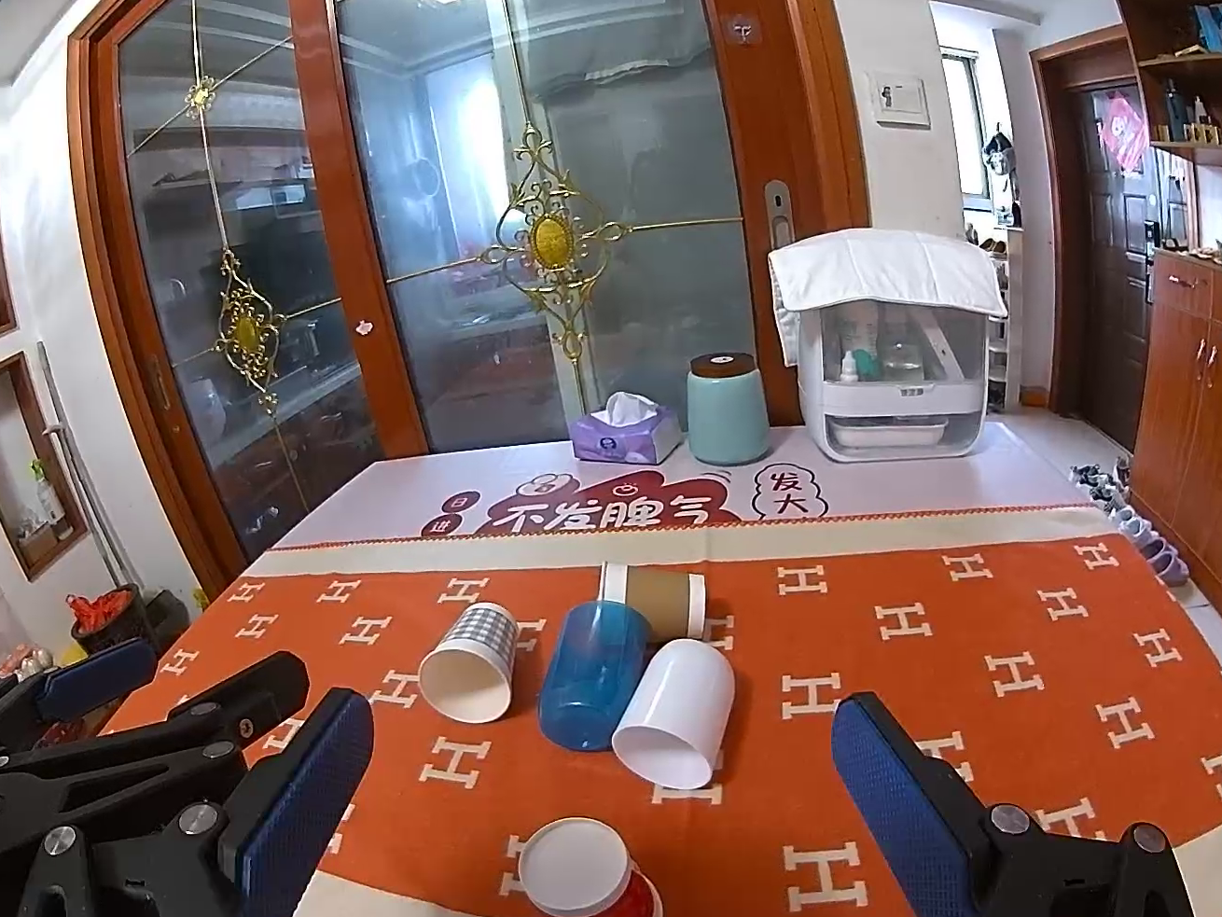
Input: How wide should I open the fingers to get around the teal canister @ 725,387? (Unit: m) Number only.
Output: 0.108
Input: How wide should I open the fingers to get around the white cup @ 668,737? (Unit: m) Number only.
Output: 0.065
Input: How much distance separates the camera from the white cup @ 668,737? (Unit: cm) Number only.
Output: 33.6
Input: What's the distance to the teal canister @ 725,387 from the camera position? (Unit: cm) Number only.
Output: 71.8
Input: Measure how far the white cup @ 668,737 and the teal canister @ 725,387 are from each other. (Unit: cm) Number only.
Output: 51.3
